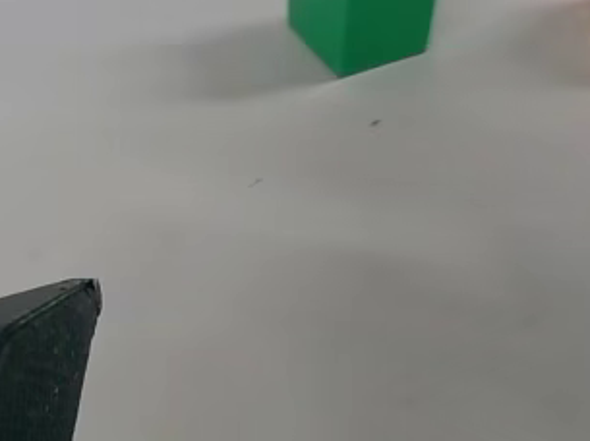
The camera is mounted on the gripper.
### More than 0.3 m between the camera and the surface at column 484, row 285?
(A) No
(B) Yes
(A)

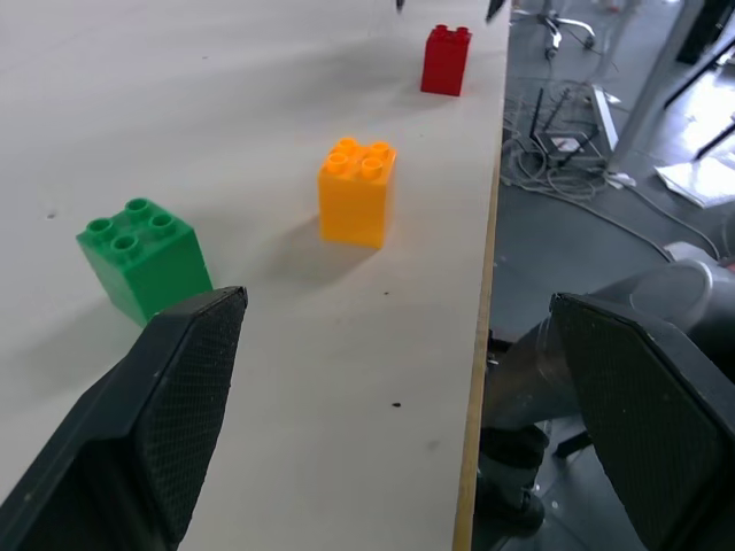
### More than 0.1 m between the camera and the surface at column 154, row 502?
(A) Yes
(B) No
(B)

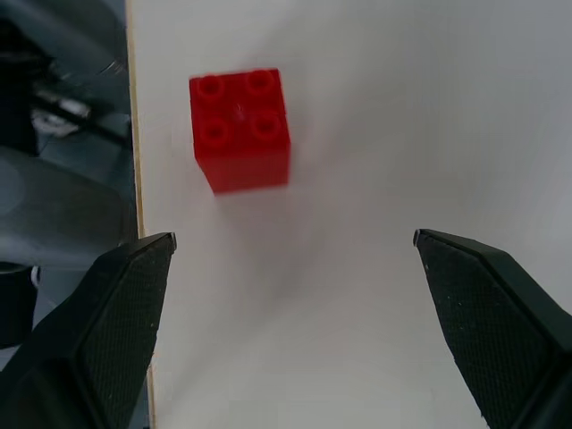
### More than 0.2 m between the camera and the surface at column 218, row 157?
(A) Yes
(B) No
(B)

